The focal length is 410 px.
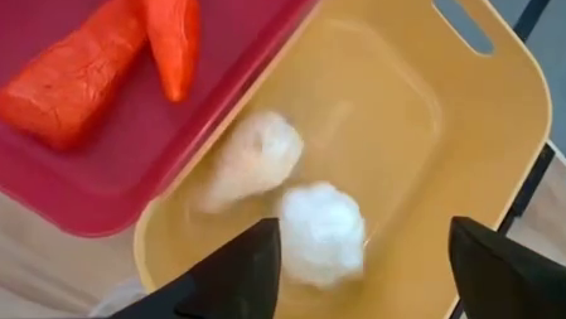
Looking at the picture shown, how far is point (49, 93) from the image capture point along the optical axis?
0.607 feet

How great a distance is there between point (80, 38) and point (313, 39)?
0.125 m

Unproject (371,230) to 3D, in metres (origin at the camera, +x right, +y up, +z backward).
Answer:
(0.057, -0.045, -0.257)

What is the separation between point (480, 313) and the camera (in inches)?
3.28

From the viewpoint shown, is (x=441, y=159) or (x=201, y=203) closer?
(x=201, y=203)

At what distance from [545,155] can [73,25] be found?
321mm

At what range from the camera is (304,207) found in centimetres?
20.8

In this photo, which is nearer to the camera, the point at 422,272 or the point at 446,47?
the point at 422,272

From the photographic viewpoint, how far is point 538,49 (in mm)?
1398

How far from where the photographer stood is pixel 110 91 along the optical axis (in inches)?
7.82

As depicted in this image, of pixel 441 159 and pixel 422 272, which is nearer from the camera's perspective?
pixel 422 272

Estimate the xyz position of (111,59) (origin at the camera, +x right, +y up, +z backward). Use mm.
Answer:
(-78, 46, -198)

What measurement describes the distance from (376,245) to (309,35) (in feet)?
0.448

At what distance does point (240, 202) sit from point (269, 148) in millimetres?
40

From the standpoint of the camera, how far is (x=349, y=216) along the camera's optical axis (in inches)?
8.46

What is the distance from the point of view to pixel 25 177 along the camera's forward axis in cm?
17.7

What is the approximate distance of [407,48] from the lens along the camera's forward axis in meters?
0.251

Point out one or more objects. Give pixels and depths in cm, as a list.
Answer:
- white garlic (322, 232): 20.4 cm
